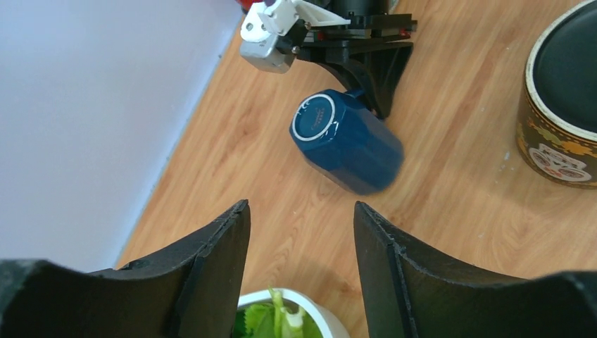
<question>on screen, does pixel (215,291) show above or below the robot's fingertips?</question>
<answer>Below</answer>
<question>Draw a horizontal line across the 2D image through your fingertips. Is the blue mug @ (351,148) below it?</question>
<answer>No</answer>
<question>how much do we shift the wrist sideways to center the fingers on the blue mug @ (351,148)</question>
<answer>Right 4.3cm</answer>
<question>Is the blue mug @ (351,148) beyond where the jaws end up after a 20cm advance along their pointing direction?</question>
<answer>No</answer>
